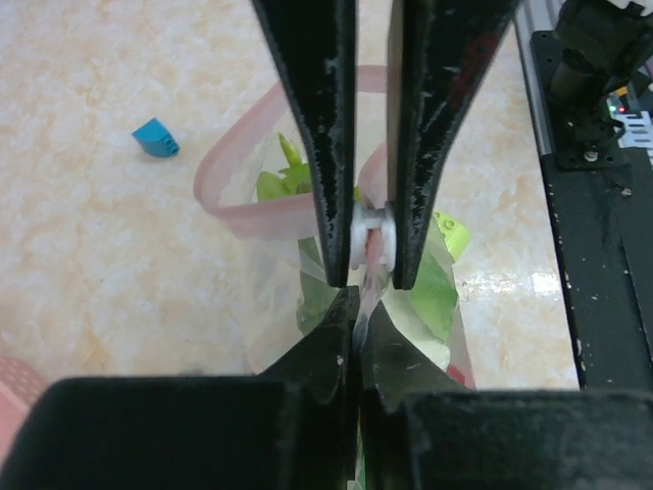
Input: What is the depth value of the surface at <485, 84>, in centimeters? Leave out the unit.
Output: 51.5
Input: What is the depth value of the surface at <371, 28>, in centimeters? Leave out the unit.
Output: 56.5
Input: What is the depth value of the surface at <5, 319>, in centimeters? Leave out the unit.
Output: 45.5
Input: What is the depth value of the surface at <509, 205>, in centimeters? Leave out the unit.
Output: 45.2
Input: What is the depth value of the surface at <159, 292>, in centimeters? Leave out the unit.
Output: 45.1
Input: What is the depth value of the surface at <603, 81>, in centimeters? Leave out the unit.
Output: 42.2
